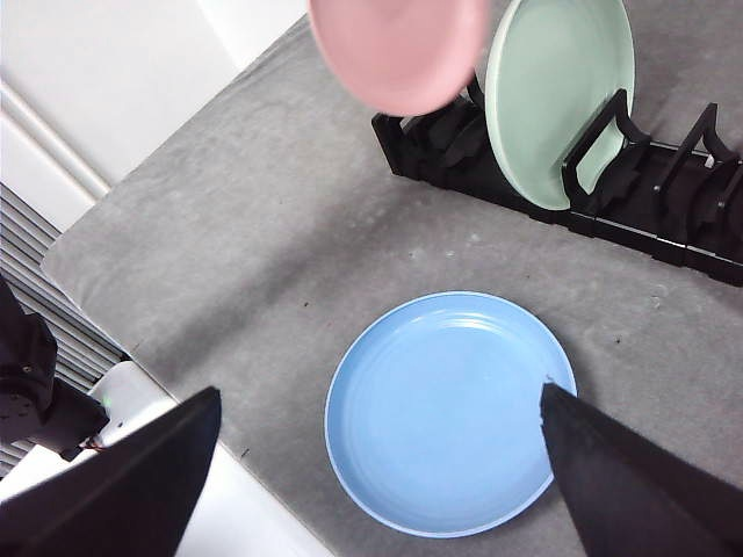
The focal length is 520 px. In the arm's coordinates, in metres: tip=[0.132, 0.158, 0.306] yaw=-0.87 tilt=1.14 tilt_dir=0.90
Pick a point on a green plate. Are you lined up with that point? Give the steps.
Green plate: at (563, 52)
Where the gripper would land if lowered vertically: below the image
Gap right in the image ≈ 0.107 m
Gap up in the image ≈ 0.389 m
Image right, in the arm's axes = (cos(yaw), sin(yaw)) = (cos(-0.87), sin(-0.87)) = (0.645, -0.764)
Image up, in the arm's axes = (-sin(yaw), cos(yaw)) = (0.764, 0.645)
Move = gap right × image right + gap up × image up = 0.107 × (0.645, -0.764) + 0.389 × (0.764, 0.645) = (0.366, 0.169) m
Goal = tip + move = (0.132, 0.158) + (0.366, 0.169) = (0.498, 0.327) m
Distance to move = √(0.366² + 0.169²) = 0.403 m
Lined up (within 0.02 m)? 0.403 ≥ 0.02, so no
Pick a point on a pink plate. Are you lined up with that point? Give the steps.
Pink plate: at (403, 55)
Where the gripper would land if lowered vertically: below the image
Gap right in the image ≈ -0.013 m
Gap up in the image ≈ 0.315 m
Image right, in the arm's axes = (cos(yaw), sin(yaw)) = (cos(-0.87), sin(-0.87)) = (0.645, -0.764)
Image up, in the arm's axes = (-sin(yaw), cos(yaw)) = (0.764, 0.645)
Move = gap right × image right + gap up × image up = -0.013 × (0.645, -0.764) + 0.315 × (0.764, 0.645) = (0.232, 0.213) m
Goal = tip + move = (0.132, 0.158) + (0.232, 0.213) = (0.364, 0.371) m
Distance to move = √(0.232² + 0.213²) = 0.315 m
Lined up (within 0.02 m)? 0.315 ≥ 0.02, so no
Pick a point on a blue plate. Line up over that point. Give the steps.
Blue plate: at (437, 449)
Where the gripper would land if lowered vertically: below the image
Gap right in the image ≈ -0.067 m
Gap up in the image ≈ 0.109 m
Image right, in the arm's axes = (cos(yaw), sin(yaw)) = (cos(-0.87), sin(-0.87)) = (0.645, -0.764)
Image up, in the arm's axes = (-sin(yaw), cos(yaw)) = (0.764, 0.645)
Move = gap right × image right + gap up × image up = -0.067 × (0.645, -0.764) + 0.109 × (0.764, 0.645) = (0.040, 0.121) m
Goal = tip + move = (0.132, 0.158) + (0.040, 0.121) = (0.172, 0.279) m
Distance to move = √(0.040² + 0.121²) = 0.127 m
Lined up before the move (within 0.02 m)? 0.127 ≥ 0.02, so no
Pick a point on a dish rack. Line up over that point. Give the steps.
Dish rack: at (666, 202)
Where the gripper would land if lowered vertically: below the image
Gap right in the image ≈ 0.152 m
Gap up in the image ≈ 0.275 m
Image right, in the arm's axes = (cos(yaw), sin(yaw)) = (cos(-0.87), sin(-0.87)) = (0.645, -0.764)
Image up, in the arm's axes = (-sin(yaw), cos(yaw)) = (0.764, 0.645)
Move = gap right × image right + gap up × image up = 0.152 × (0.645, -0.764) + 0.275 × (0.764, 0.645) = (0.308, 0.061) m
Goal = tip + move = (0.132, 0.158) + (0.308, 0.061) = (0.440, 0.219) m
Distance to move = √(0.308² + 0.061²) = 0.314 m
Lined up before the move (within 0.02 m)? 0.314 ≥ 0.02, so no
